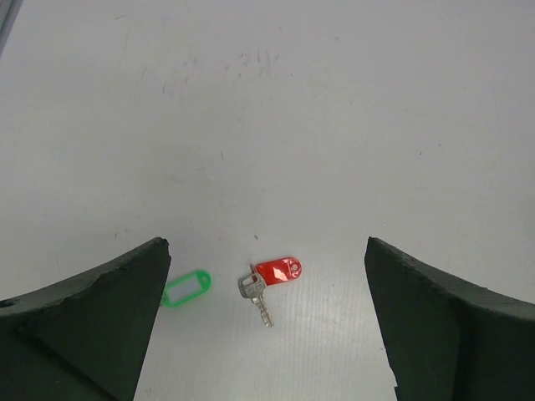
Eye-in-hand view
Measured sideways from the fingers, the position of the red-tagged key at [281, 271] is 1.2 centimeters to the right.
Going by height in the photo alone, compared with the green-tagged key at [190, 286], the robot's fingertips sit higher.
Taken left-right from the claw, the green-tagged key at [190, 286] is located 7.3 centimeters to the left.
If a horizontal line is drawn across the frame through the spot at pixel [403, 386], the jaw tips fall above it.
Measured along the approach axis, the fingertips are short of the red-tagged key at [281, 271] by 7.1 centimeters.
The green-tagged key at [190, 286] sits 30.5 centimeters from the camera.
